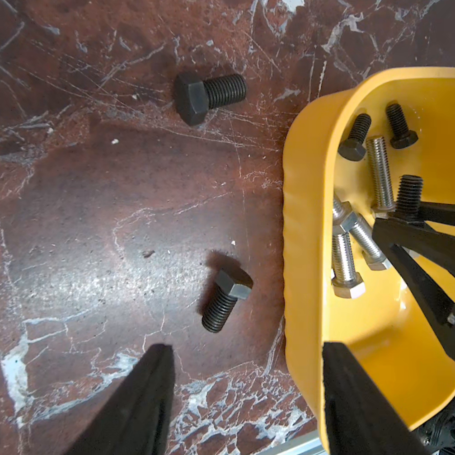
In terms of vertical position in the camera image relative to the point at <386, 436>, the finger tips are further up.
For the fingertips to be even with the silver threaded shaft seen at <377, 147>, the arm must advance 0.16 m.
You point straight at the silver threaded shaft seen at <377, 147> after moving 0.10 m to the right and 0.01 m up.
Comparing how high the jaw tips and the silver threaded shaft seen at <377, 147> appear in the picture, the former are lower.
